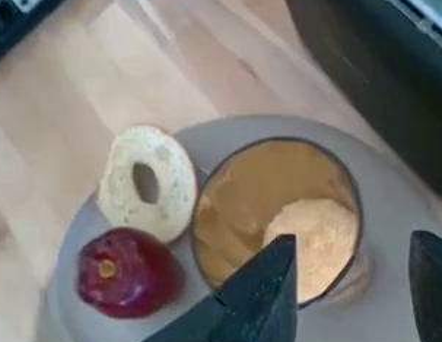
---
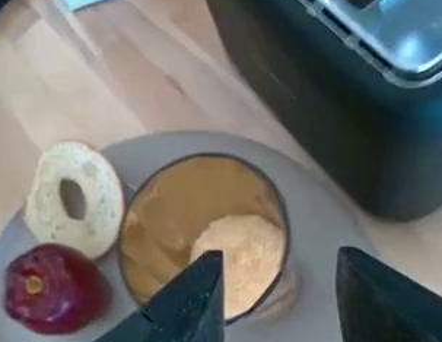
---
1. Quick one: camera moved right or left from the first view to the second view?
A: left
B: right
B
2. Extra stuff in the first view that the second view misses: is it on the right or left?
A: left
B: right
A
